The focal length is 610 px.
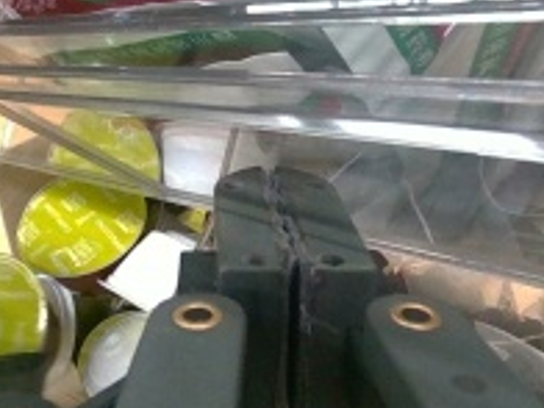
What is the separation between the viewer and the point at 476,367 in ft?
0.211

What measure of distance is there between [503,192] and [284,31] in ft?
0.179

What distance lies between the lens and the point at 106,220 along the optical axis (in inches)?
9.10

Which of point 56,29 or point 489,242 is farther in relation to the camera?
point 489,242

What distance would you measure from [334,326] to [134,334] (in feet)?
0.508

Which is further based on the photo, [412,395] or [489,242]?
[489,242]

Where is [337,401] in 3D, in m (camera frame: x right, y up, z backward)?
(0.008, -0.026, -0.080)

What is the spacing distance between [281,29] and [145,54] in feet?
0.106

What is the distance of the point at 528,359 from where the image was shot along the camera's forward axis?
6.85 inches

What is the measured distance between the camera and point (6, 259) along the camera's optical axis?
20.6 centimetres

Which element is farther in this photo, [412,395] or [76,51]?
[76,51]

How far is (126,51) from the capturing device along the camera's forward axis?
0.379ft

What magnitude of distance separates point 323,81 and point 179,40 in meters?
0.028

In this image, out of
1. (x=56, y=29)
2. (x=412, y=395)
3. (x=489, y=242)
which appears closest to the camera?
(x=412, y=395)

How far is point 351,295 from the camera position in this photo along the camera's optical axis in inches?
3.12

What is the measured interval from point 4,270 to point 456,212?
155 mm

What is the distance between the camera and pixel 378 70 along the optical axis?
10.1cm

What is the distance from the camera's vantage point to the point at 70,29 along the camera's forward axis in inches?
4.12

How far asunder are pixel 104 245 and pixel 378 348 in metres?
0.173

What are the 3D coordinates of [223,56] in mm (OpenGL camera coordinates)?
(-9, 27, -109)

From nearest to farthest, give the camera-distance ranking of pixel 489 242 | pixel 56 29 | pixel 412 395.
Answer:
pixel 412 395 < pixel 56 29 < pixel 489 242

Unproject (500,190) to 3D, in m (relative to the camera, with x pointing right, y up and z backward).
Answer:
(0.041, 0.003, -0.113)

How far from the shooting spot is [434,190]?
114mm
